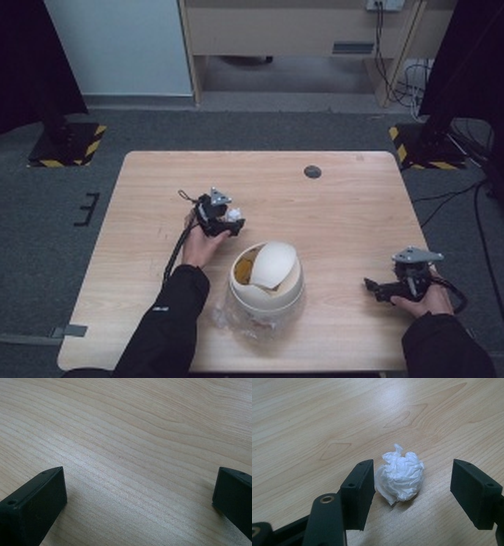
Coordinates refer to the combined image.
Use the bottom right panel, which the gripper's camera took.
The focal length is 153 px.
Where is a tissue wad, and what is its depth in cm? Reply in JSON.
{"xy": [400, 475], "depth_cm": 10.1}
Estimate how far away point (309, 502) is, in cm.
11.9
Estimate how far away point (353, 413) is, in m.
0.172
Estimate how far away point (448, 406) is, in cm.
17.8
